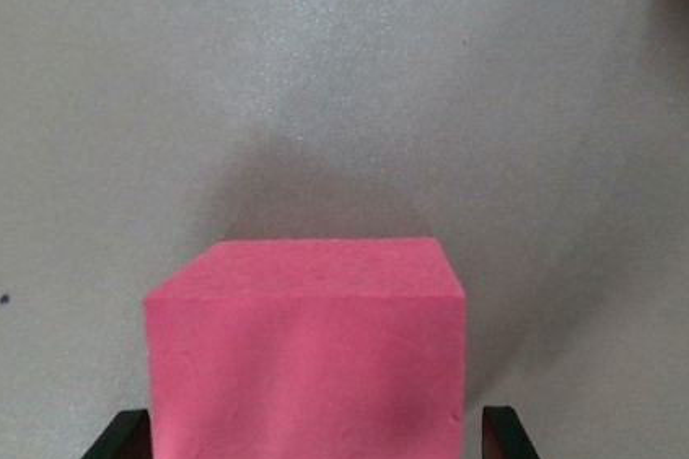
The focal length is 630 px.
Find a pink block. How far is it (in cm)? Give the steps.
Position in the image: (307, 357)
Edge pixels: (152, 410), (461, 410)
Size in the image = 461 - 152 = 309 px
True size ≈ 5.8 cm
Distance from the camera = focal length * true size / size in the image = 630 * 5.8 / 309 = 11.8 cm
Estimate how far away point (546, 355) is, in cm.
17.5
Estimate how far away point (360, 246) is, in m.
0.162
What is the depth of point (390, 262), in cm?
14.1
